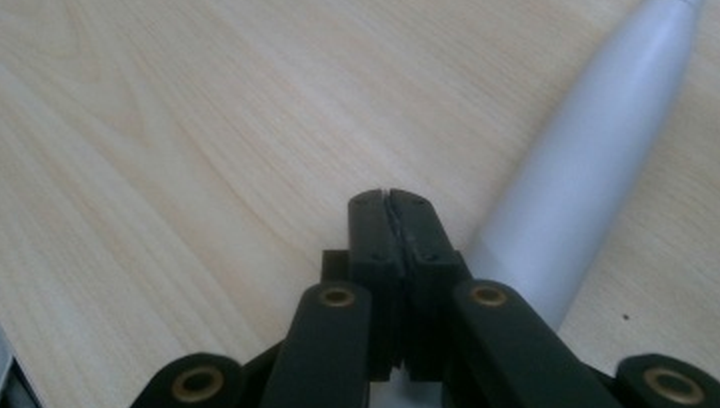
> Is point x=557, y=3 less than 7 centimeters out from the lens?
no
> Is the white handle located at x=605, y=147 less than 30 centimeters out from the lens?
yes
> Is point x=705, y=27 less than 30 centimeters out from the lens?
yes
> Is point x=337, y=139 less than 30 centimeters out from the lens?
yes
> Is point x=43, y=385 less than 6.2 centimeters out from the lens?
no
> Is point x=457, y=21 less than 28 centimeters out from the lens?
yes
